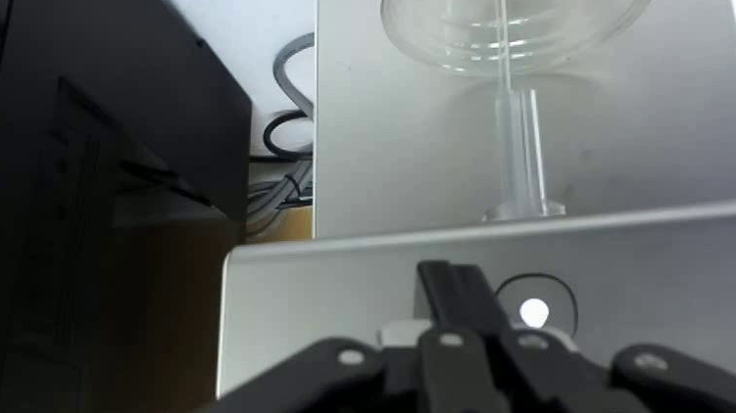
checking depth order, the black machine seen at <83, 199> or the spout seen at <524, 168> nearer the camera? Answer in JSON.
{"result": "spout"}
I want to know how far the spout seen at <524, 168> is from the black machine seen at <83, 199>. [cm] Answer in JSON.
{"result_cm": 24.5}
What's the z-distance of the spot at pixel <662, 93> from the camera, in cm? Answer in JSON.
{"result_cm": 29.9}
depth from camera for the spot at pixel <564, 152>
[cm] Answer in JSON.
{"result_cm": 30.0}
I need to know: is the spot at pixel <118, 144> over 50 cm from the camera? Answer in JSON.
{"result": false}
